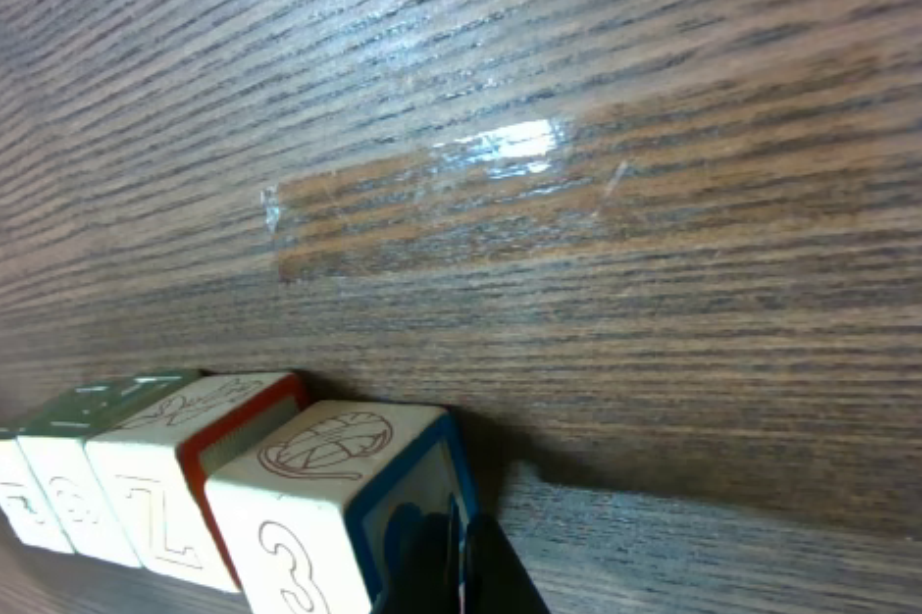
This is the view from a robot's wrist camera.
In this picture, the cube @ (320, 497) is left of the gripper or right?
Left!
